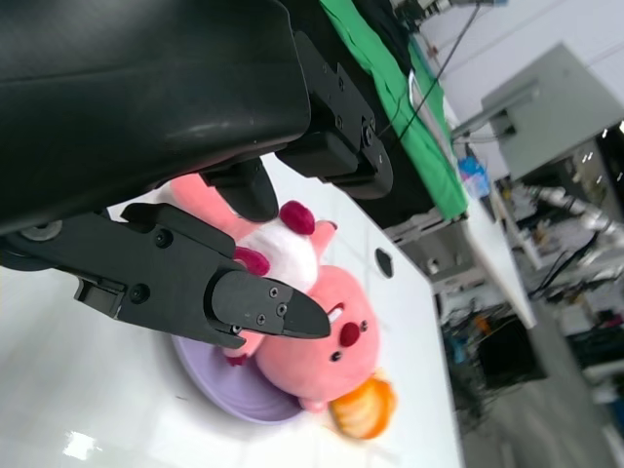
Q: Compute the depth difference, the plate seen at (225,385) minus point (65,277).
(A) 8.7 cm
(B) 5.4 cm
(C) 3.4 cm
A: B
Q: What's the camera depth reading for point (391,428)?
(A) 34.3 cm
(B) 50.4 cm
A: B
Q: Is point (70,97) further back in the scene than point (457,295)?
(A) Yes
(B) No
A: B
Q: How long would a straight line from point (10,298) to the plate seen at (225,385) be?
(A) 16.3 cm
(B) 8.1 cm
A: A
